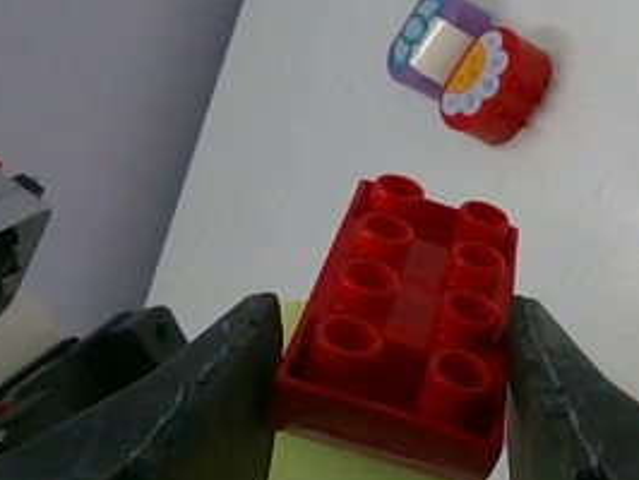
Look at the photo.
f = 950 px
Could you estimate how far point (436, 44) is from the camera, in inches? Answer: Approximately 20.8 inches
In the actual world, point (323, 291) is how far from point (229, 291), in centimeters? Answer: Approximately 54.5 centimeters
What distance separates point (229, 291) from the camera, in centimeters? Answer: Approximately 68.8 centimeters
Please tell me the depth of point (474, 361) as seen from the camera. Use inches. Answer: Approximately 5.3 inches
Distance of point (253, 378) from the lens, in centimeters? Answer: Approximately 12.2 centimeters
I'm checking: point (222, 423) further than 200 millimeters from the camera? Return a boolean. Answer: False
